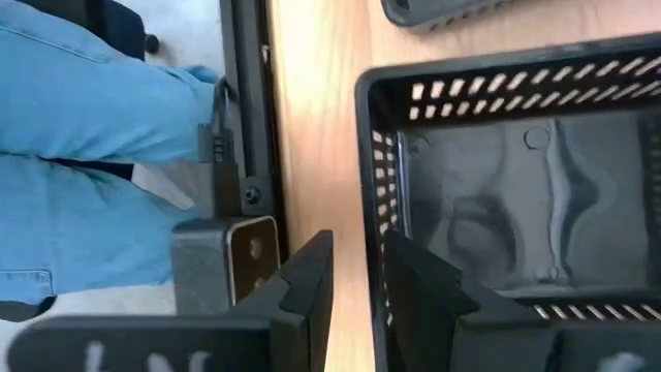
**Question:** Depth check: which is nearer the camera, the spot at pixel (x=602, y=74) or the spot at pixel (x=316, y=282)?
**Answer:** spot at pixel (x=316, y=282)

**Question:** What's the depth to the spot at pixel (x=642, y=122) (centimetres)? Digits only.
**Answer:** 14

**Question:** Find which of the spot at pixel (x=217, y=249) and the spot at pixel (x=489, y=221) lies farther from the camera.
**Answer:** spot at pixel (x=489, y=221)

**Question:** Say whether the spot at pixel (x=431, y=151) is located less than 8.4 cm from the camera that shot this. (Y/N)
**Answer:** N.

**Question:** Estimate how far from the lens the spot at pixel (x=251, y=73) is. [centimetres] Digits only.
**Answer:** 16

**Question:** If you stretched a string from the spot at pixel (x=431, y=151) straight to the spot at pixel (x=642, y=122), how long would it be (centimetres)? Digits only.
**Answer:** 9

